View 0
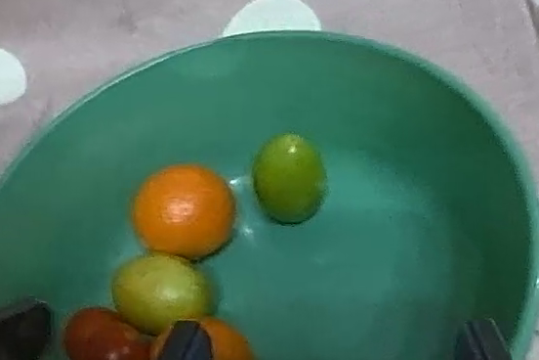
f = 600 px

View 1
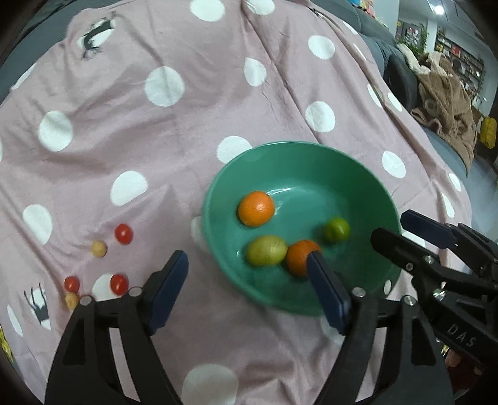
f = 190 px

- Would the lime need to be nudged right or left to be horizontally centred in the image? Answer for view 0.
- right
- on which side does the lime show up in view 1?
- right
